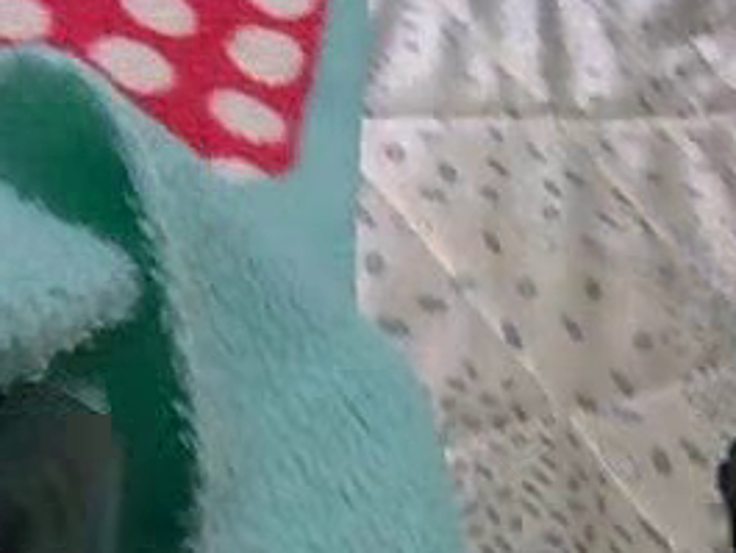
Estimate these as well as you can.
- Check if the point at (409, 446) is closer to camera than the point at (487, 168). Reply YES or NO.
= YES
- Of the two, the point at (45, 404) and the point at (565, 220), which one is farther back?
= point at (565, 220)
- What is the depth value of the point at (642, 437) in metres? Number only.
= 0.26
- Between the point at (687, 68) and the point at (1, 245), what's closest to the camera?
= point at (1, 245)
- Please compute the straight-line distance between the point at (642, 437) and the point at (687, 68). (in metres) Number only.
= 0.24
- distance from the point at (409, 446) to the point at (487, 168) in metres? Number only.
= 0.17
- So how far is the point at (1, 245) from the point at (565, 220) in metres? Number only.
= 0.23
